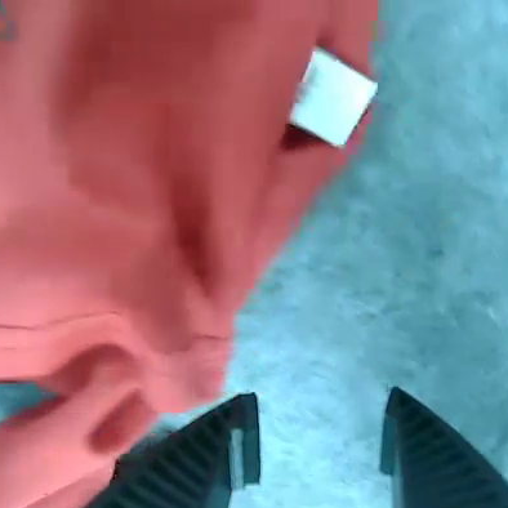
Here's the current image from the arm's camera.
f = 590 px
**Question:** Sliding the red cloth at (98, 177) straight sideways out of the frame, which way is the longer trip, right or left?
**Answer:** right

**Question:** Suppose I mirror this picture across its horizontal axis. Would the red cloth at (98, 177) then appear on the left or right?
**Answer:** left

